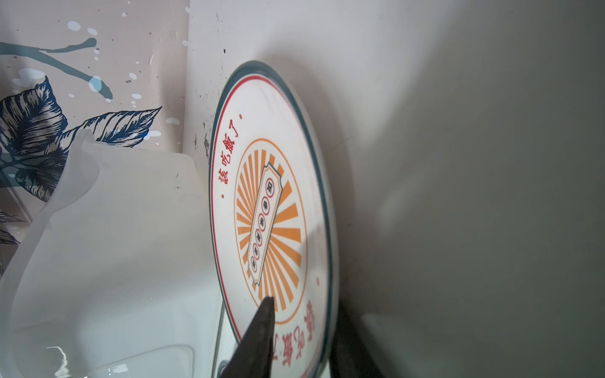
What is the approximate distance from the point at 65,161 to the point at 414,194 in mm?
682

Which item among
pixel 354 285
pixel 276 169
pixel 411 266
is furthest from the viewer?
pixel 276 169

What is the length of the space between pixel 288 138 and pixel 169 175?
0.28 meters

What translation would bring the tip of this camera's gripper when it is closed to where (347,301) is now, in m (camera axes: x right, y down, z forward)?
(0.021, -0.003, -0.001)

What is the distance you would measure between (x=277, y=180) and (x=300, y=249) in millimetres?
37

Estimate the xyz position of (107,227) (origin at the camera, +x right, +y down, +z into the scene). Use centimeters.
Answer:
(-18.1, 3.7, 19.8)

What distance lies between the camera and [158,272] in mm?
193

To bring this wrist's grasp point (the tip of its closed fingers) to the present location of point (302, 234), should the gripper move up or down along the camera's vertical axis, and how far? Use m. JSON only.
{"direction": "up", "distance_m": 0.030}

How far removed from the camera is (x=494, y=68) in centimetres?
4.8

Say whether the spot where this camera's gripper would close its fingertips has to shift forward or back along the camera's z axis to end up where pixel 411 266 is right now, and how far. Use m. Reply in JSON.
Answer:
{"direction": "back", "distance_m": 0.026}

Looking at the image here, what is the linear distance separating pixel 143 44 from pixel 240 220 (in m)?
0.41

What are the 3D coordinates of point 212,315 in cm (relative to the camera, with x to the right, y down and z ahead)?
(-10.4, 14.2, 24.8)

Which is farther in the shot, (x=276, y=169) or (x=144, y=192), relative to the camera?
(x=144, y=192)

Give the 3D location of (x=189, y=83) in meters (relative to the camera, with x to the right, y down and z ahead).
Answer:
(-0.210, -0.180, 0.398)

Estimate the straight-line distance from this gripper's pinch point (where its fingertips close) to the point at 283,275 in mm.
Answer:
22

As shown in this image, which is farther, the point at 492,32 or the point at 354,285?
the point at 354,285

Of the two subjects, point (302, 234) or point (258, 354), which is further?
point (302, 234)

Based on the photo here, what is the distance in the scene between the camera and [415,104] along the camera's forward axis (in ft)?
0.20

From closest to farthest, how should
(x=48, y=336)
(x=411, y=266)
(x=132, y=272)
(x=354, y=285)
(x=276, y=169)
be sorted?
(x=411, y=266)
(x=354, y=285)
(x=276, y=169)
(x=48, y=336)
(x=132, y=272)

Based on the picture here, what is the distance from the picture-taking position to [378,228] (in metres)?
0.08

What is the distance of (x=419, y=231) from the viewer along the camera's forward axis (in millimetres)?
65

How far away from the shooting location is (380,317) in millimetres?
79

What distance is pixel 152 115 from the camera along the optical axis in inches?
18.42

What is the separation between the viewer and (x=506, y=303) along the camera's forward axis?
5.0cm

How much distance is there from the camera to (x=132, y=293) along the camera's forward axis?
0.18m

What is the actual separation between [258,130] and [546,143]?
0.12 metres

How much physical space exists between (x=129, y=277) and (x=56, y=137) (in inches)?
17.96
